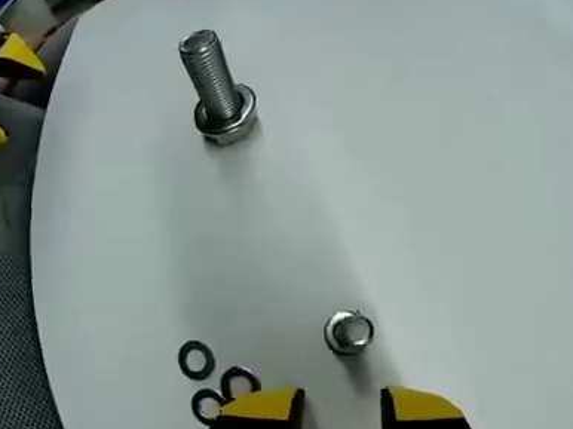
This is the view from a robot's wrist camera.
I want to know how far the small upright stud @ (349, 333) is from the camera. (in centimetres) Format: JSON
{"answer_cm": 13.9}
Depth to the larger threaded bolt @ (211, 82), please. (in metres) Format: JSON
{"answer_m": 0.127}
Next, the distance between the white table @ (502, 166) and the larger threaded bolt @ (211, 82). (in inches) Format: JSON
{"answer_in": 6.6}
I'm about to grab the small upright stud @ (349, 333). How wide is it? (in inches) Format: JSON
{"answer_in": 0.9}
